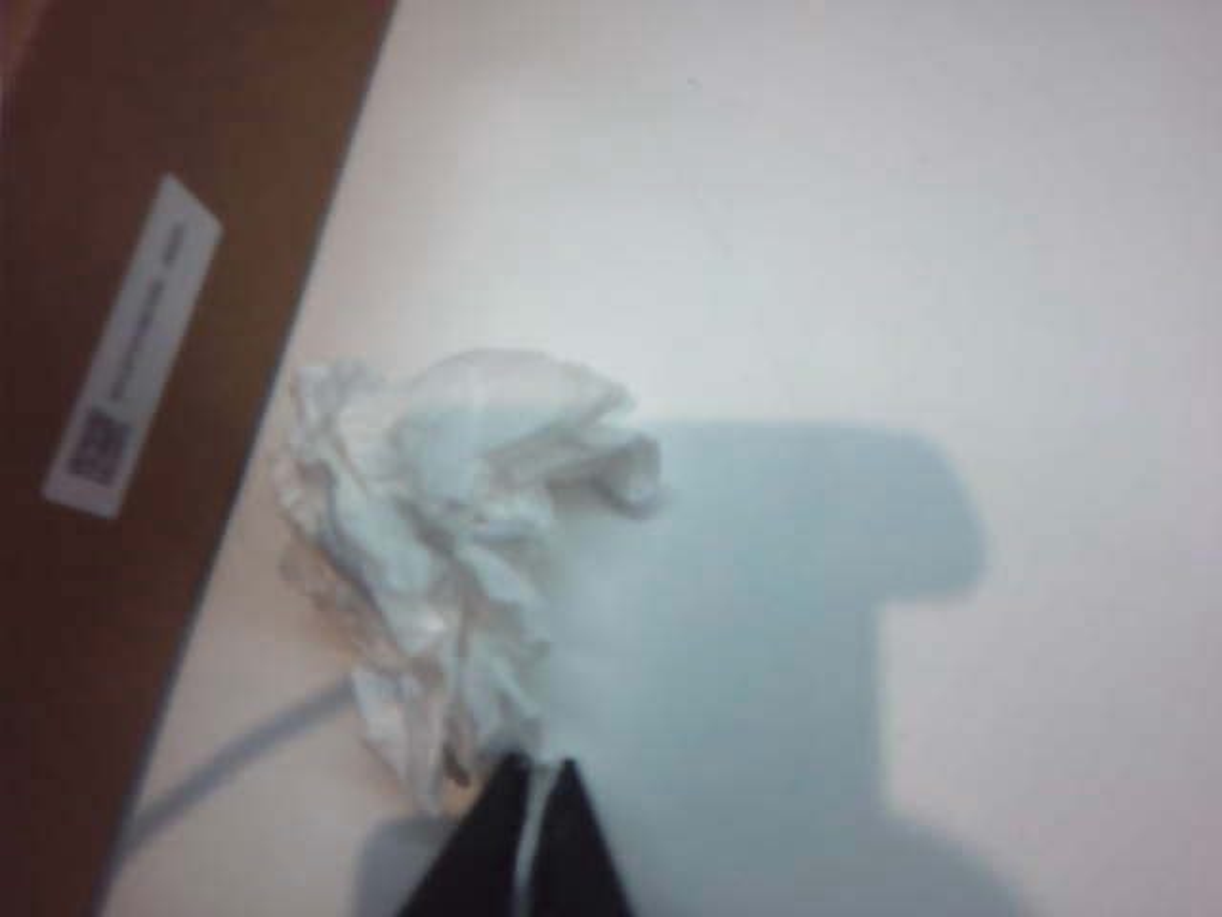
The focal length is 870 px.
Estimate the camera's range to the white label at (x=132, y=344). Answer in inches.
Roughly 4.3 in from the viewpoint.
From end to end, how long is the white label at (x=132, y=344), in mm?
Looks like 43 mm.
